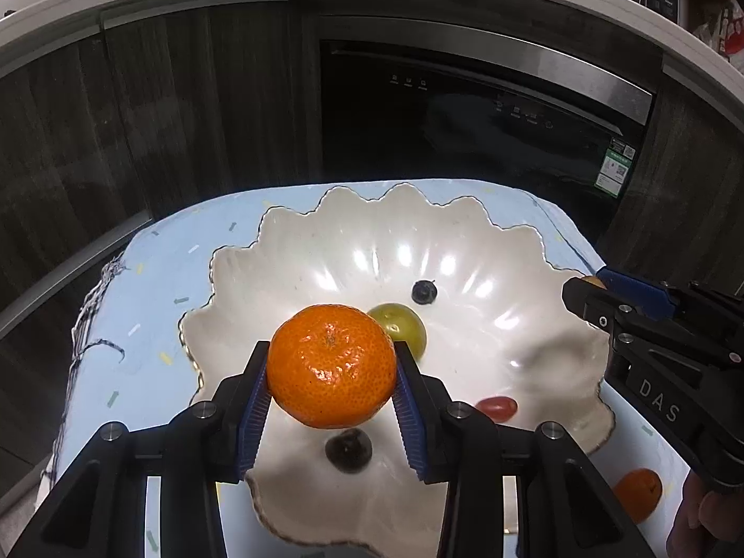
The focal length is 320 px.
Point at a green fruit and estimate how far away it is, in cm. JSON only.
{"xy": [403, 325], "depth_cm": 19.5}
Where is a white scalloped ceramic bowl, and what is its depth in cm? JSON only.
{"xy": [502, 335], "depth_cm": 23.1}
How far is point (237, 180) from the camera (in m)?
0.606
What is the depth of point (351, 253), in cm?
28.0
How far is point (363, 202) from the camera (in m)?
0.282
